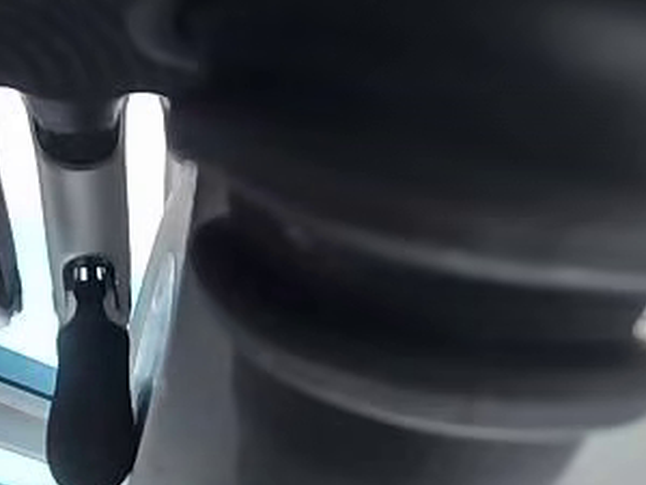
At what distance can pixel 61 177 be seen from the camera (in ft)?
0.429

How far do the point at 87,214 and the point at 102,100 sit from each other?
5.3cm

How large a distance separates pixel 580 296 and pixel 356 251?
21mm

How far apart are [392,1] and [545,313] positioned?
3.0cm

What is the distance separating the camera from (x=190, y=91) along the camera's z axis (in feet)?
0.218

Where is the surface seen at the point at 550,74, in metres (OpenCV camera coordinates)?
(0.018, -0.013, 0.058)

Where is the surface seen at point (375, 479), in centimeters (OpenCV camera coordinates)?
(0.5, 2.3, 6.3)

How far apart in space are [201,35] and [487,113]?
2.6cm

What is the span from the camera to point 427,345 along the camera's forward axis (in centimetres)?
6.1

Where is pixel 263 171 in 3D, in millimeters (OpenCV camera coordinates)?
(-6, -7, 65)

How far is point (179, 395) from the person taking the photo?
9.1 cm

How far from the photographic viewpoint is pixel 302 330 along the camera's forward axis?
6.2 centimetres

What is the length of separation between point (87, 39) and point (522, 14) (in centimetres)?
4.4

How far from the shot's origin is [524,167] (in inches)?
2.28

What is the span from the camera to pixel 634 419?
0.076m

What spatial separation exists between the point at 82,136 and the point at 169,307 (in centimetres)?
3.9

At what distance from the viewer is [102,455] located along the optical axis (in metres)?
0.110

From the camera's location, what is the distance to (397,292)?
0.063 metres
